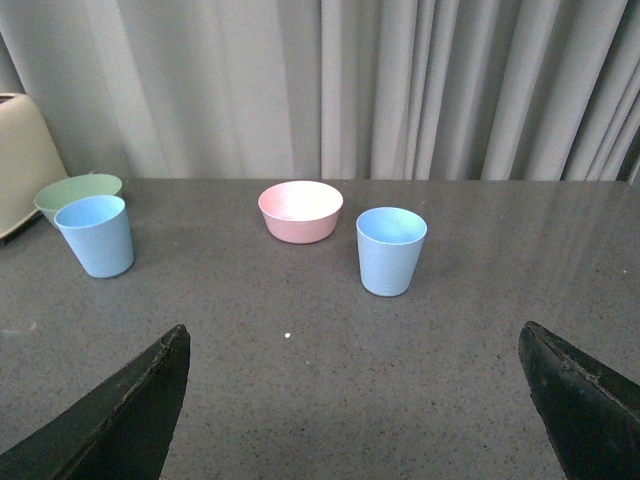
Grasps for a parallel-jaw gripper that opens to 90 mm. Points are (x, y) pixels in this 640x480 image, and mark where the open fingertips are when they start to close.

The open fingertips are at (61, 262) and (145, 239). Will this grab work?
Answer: No

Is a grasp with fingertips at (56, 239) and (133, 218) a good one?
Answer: Yes

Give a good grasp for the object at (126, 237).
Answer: [[56, 242], [135, 221]]

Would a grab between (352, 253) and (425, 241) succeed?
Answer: Yes

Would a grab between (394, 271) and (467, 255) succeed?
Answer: No

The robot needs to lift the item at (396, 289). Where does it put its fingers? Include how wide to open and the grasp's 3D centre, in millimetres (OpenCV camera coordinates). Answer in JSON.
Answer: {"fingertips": [[349, 241], [428, 250]], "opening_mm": 90, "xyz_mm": [77, 1, 453]}

